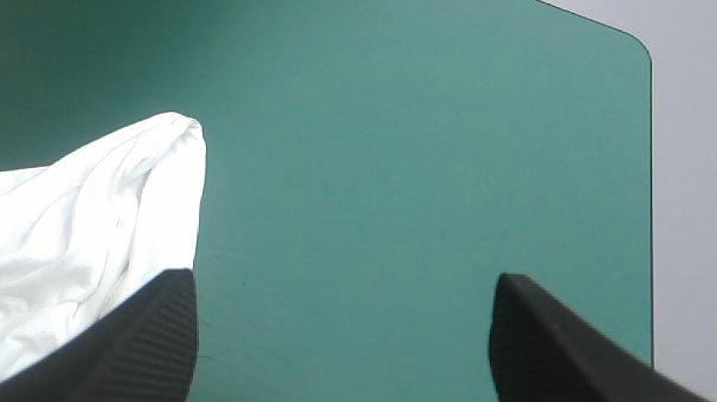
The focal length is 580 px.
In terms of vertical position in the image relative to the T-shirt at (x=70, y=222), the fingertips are further down.
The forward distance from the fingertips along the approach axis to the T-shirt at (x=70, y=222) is 0.262 meters.
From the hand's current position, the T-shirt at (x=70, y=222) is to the left.
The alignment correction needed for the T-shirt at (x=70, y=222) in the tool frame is 0.189 meters left and 0.112 meters down.
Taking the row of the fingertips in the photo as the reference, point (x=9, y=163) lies above it.
